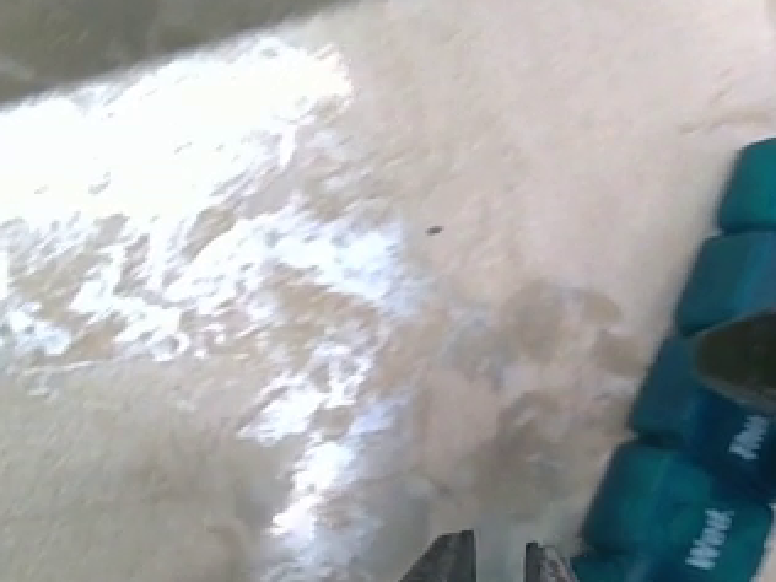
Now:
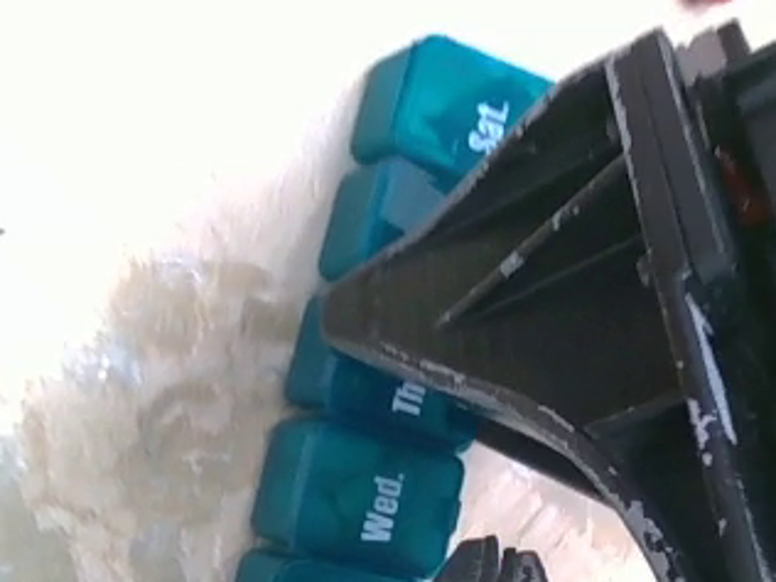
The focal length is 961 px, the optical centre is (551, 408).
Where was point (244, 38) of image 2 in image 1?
[639, 103]
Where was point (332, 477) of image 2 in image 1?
[671, 502]
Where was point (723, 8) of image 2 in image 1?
out of view
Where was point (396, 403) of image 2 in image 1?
[733, 447]
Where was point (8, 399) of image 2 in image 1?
[409, 374]
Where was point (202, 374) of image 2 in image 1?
[554, 387]
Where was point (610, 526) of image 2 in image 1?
out of view
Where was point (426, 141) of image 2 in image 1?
out of view
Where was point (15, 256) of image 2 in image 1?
[441, 254]
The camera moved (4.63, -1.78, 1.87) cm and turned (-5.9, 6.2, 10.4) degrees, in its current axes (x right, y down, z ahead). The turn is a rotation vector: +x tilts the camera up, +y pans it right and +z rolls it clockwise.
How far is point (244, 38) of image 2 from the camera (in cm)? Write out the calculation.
Same point in image 1: (639, 103)
Lens distortion: small
Without the rotation = (639, 103) rotated by (5.9, -6.2, -10.4) degrees = (469, -11)
Shift in x = 469 - 244 = 225 px
Pixels from centre = 469 - 551 = -82 px
Depth = (focal length * move right - pixels from centre * move ahead) / shift = (961 * 4.63 - (-82) * 1.87) / 225 = (4449.43 - (-153.34)) / 225 = 4602.77 / 225 = 20.5 cm
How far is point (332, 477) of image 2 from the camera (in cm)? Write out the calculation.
Same point in image 1: (671, 502)
Lens distortion: small
Without the rotation = (671, 502) rotated by (5.9, -6.2, -10.4) degrees = (572, 389)
Shift in x = 572 - 332 = 240 px
Pixels from centre = 572 - 551 = 21 px
Depth = (focal length * move right - pixels from centre * move ahead) / shift = (961 * 4.63 - 21 * 1.87) / 240 = (4449.43 - 39.27) / 240 = 4410.16 / 240 = 18.4 cm
